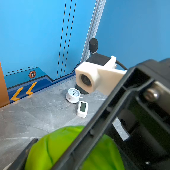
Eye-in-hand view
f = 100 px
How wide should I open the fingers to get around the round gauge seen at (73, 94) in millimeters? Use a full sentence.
The breadth of the round gauge seen at (73, 94) is about 85 mm.
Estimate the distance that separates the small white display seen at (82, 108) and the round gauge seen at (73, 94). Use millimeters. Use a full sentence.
The distance separating the small white display seen at (82, 108) and the round gauge seen at (73, 94) is roughly 99 mm.
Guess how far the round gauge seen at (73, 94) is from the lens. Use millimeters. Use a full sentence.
The round gauge seen at (73, 94) has a depth from the camera of 599 mm.
